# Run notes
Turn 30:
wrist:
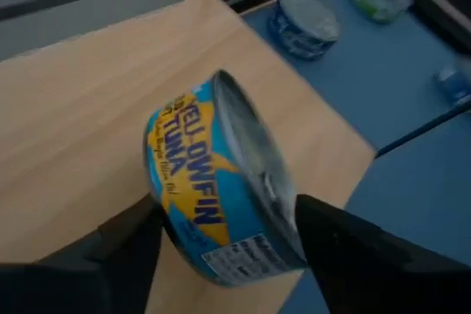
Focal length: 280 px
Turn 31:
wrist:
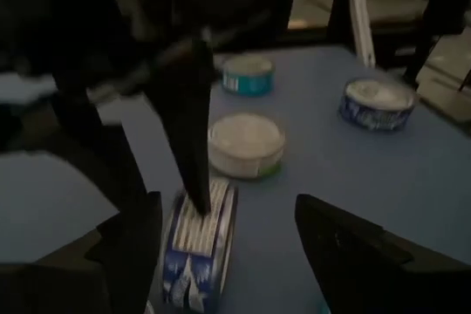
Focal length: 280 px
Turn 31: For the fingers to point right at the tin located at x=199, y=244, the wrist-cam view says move down.
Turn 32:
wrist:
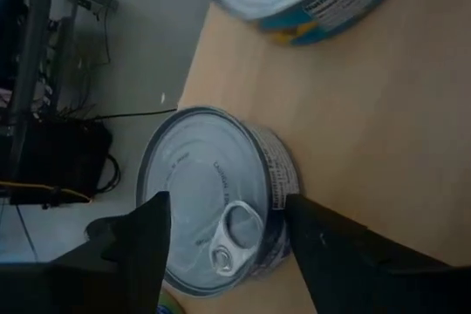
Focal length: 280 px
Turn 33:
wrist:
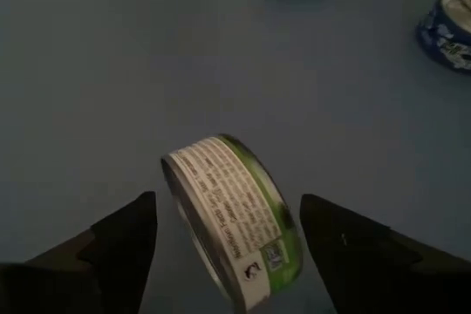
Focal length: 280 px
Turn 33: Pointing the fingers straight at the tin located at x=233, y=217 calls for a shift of 0.0 cm right and 0.3 cm down.
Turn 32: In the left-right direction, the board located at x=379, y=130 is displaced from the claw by 5.5 cm right.
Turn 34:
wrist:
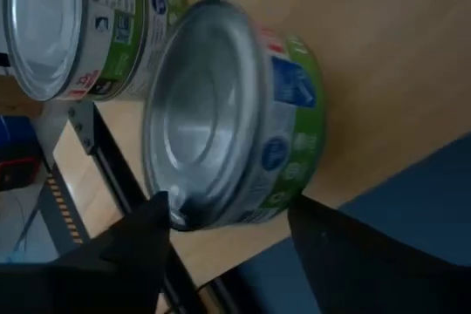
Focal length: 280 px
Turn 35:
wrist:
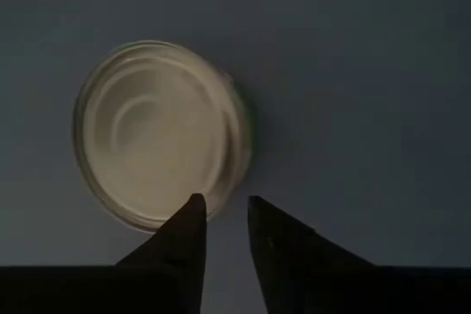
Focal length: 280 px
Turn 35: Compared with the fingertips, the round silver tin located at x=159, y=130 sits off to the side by 3.3 cm left.
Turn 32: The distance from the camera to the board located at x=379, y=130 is 10.5 cm.
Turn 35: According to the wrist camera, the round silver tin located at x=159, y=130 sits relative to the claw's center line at 2.3 cm up.
